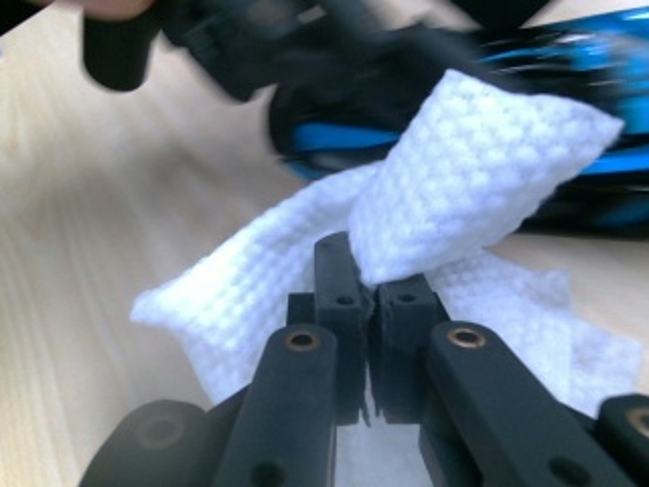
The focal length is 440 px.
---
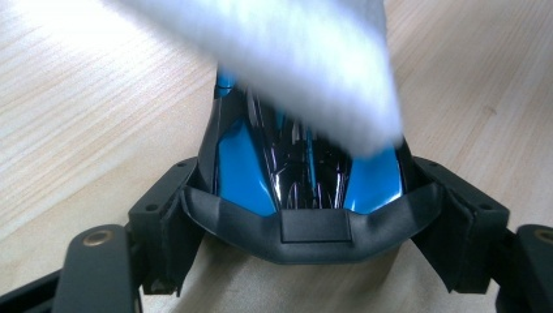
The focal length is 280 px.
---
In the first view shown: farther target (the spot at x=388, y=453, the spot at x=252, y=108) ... the spot at x=252, y=108
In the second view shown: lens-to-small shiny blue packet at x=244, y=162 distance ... 0.076 m
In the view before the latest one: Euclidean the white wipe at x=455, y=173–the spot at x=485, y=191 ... 0.005 m
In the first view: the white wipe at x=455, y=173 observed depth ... 0.068 m
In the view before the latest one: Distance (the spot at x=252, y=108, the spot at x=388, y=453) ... 0.154 m
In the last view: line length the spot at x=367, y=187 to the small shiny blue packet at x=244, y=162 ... 0.033 m
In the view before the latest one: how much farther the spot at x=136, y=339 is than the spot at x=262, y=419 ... 0.094 m
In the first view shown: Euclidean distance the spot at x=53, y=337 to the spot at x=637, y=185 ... 0.185 m
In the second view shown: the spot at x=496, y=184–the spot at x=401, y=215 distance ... 0.073 m
